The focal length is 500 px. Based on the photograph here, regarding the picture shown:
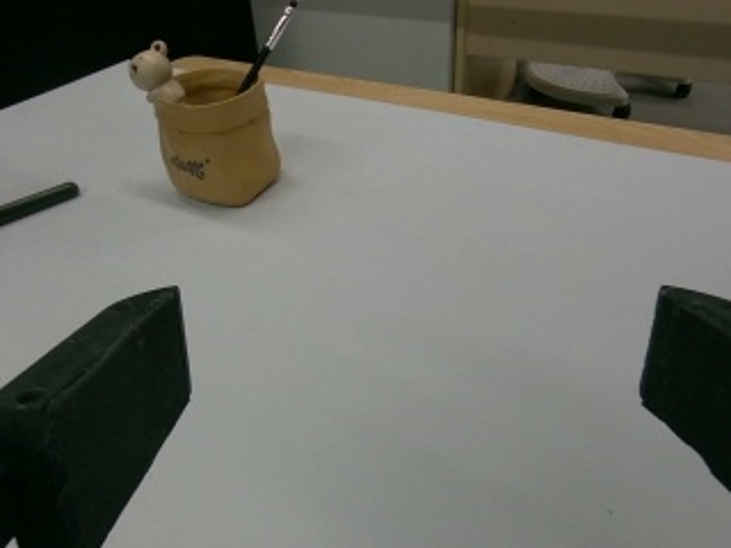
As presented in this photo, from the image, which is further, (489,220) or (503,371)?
(489,220)

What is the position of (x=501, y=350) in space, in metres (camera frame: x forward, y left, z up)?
(0.244, -0.067, -0.038)

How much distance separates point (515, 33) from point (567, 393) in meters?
1.414

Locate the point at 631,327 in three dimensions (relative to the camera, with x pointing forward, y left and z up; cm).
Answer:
(24.9, -13.4, -2.7)

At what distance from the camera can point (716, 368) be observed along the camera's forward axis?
0.251ft

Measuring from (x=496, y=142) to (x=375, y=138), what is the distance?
4.02 inches

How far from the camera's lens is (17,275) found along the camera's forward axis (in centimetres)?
31.7

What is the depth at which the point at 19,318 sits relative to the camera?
11.22 inches

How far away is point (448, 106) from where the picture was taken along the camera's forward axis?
20.18 inches

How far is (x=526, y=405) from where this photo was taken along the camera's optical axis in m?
0.219

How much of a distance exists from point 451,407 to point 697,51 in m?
1.375

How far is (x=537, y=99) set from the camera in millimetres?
1936

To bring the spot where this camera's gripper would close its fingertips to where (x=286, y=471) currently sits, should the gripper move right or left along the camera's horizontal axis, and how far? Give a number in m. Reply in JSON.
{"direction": "left", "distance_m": 0.042}

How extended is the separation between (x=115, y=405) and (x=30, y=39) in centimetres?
128.6

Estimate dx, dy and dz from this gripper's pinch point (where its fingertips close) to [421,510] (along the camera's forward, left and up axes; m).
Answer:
(0.075, -0.012, -0.083)

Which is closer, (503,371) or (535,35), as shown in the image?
(503,371)

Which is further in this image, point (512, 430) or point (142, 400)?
point (512, 430)

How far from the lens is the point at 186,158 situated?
0.339 metres

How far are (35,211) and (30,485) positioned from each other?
386 mm

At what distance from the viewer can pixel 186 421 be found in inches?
8.87

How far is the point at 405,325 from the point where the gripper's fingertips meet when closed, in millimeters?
151

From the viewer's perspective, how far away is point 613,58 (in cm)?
130.1

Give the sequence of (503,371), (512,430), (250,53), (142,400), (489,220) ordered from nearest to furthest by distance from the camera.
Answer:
1. (142,400)
2. (512,430)
3. (503,371)
4. (489,220)
5. (250,53)

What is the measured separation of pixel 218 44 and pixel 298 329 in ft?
4.675

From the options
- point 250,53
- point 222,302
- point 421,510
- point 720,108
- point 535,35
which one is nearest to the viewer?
point 421,510

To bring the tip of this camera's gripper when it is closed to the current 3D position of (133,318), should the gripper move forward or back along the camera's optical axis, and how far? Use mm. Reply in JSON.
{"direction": "back", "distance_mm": 39}

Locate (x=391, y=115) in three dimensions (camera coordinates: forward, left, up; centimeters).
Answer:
(46.5, -2.5, 14.9)
